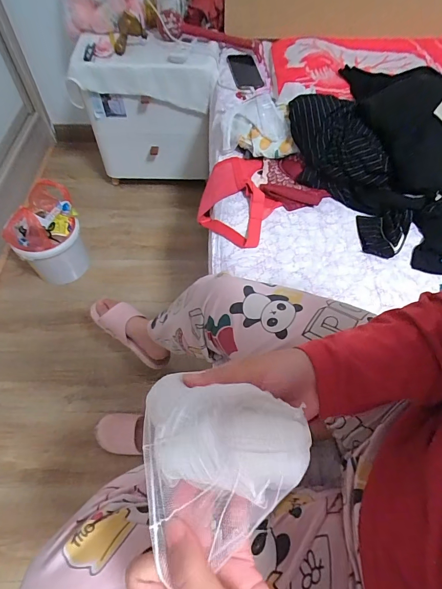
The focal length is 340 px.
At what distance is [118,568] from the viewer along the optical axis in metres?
0.268

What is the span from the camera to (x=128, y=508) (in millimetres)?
303

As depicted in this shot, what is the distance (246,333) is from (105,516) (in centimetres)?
25.2

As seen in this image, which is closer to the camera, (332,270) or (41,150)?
(332,270)

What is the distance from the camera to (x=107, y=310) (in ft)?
2.787

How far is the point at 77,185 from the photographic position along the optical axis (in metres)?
1.295

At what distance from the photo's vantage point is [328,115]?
2.371 ft

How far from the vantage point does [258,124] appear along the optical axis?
78.9 centimetres

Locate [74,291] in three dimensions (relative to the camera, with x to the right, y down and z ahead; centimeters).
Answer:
(-45.2, -1.0, 105.2)

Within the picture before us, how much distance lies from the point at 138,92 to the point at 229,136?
39.0 centimetres

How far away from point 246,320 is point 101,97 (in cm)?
91.3

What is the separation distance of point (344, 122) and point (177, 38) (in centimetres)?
62.0

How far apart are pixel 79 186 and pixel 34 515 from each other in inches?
41.77

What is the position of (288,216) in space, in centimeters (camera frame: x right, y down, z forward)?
(14.2, -16.5, 71.9)

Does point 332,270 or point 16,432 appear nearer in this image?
point 332,270

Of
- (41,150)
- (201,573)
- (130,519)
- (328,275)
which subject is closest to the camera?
(201,573)

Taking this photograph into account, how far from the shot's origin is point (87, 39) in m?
1.005

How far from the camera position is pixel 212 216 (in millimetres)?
763

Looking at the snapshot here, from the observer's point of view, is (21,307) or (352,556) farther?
(21,307)

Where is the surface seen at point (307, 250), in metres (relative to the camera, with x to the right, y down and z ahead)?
(0.171, -0.086, 0.670)

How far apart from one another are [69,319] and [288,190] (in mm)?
725

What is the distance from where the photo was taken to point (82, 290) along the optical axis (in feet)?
3.466

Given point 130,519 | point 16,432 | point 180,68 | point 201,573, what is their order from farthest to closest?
point 180,68 > point 16,432 > point 130,519 > point 201,573
